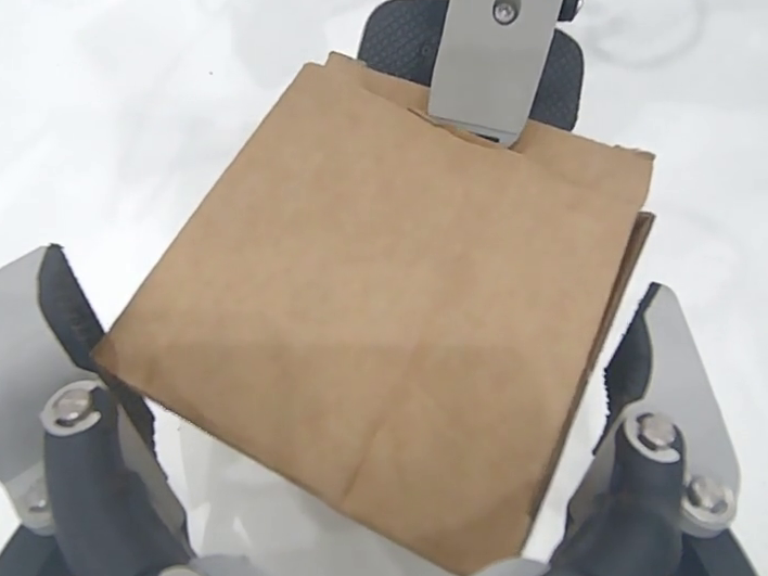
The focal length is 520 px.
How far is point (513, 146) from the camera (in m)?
0.111
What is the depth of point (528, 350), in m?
0.093
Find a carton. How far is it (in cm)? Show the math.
Location: (394, 324)
Edges: (214, 186), (584, 381)
Size in pixels = √((584 - 214)² + (381 - 186)²) = 418 px
True size ≈ 8.2 cm
Distance from the camera = focal length · true size / size in pixels = 520 · 8.2 / 418 = 10.2 cm
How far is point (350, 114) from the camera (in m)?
0.114
